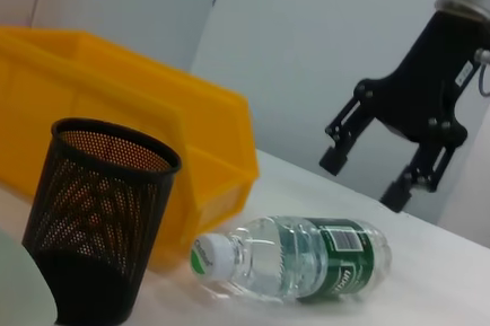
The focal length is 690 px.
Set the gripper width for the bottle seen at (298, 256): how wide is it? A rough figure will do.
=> 6 centimetres
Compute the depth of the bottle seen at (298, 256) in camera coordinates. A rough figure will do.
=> 50 centimetres
